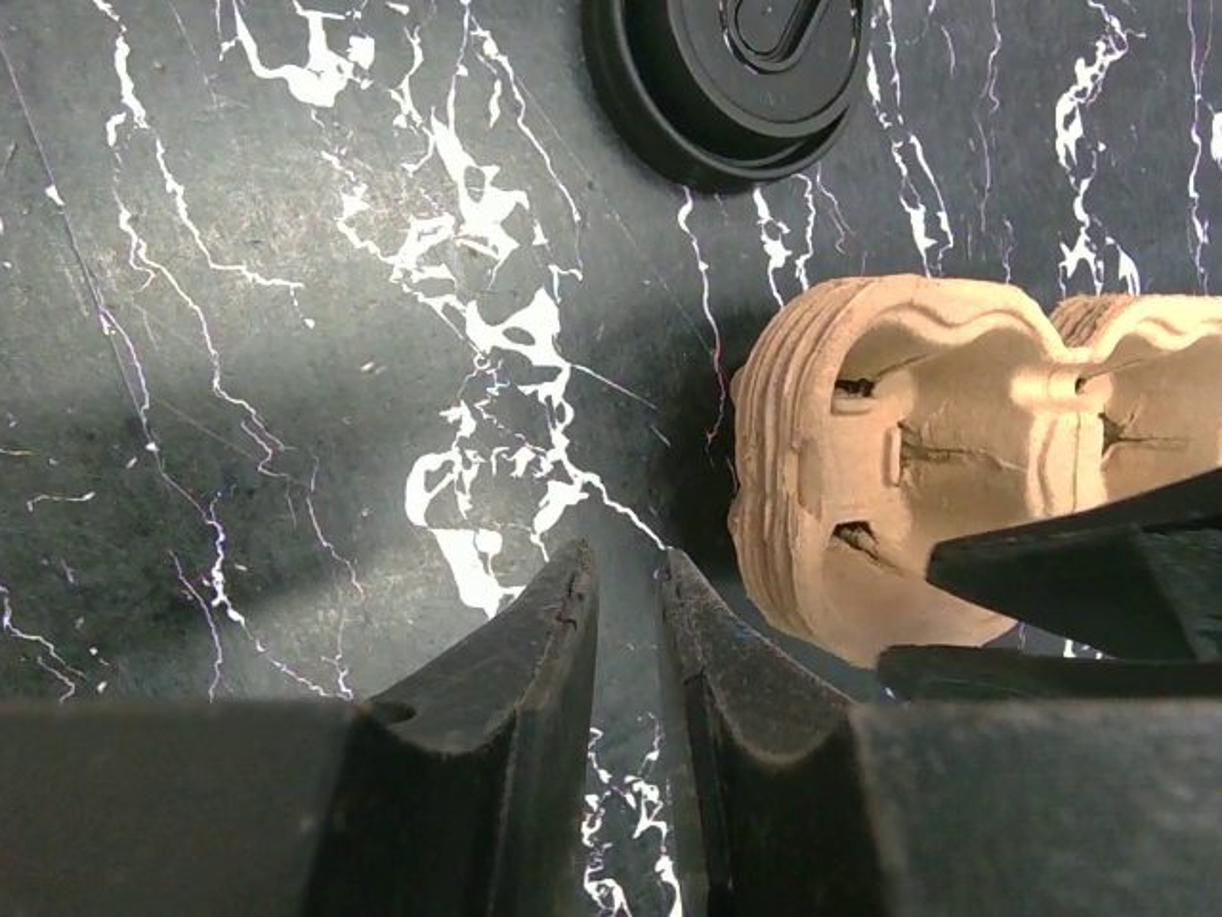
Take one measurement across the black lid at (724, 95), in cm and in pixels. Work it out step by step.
Actual size ~ 7.3 cm
Endpoints: (600, 95), (852, 95)
Size in pixels = 852 - 600 = 252 px
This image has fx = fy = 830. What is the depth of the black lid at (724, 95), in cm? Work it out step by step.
Depth = focal length * actual size / size in pixels = 830 * 7.3 / 252 = 24.0 cm
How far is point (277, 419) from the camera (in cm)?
21.0
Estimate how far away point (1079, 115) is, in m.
0.333
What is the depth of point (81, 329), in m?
0.188
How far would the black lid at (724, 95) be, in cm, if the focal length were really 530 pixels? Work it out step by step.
Depth = focal length * actual size / size in pixels = 530 * 7.3 / 252 = 15.4 cm
